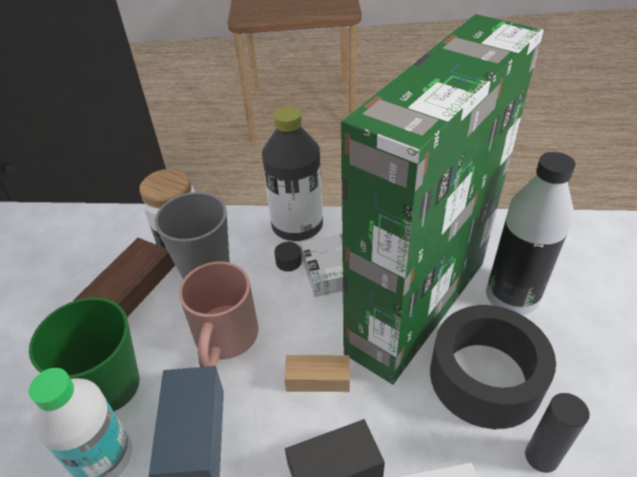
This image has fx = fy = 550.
> please estimate depth for the block seen at [131, 275]
Report lengths in centimeters. Return JSON.
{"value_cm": 62.9}
> How far does the camera sit from the cylinder seen at [556, 432], in centimeters? Return JSON.
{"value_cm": 43.7}
> Checking: how far is the bottle seen at [78, 425] from my camera right now, in centimeters? Return JSON.
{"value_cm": 42.8}
> Quick one: depth of the point at [115, 84], in centimeters? Return JSON.
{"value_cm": 145.0}
> From this vantage point, how far off is the point at [215, 300], in centimeters? Return JSON.
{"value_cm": 61.3}
> Order the point at [379, 115] and the point at [355, 443] by distance to the camera: which is closest? Return JSON.
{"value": "point at [379, 115]"}
> Estimate how far the cylinder seen at [556, 432] lies from the bottle seen at [78, 425] in the physical scene. Report lengths in centimeters. Return JSON.
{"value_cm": 37.6}
